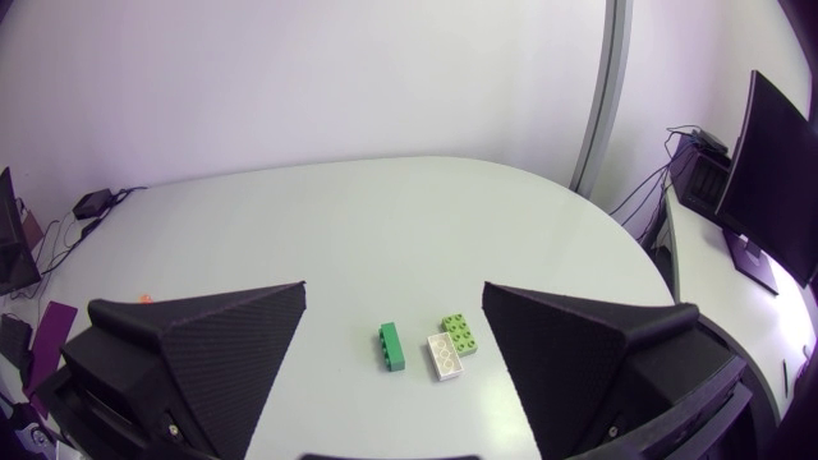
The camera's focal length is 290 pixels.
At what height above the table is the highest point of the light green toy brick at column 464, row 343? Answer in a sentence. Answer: Its top is 23 mm up.
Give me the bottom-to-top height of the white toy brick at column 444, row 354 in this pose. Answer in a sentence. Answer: It stands 23 mm high.
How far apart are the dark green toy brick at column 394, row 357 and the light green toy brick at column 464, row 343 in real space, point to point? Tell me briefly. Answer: Looks like 100 mm.
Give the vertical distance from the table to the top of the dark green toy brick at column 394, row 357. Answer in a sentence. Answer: It reaches 32 mm.
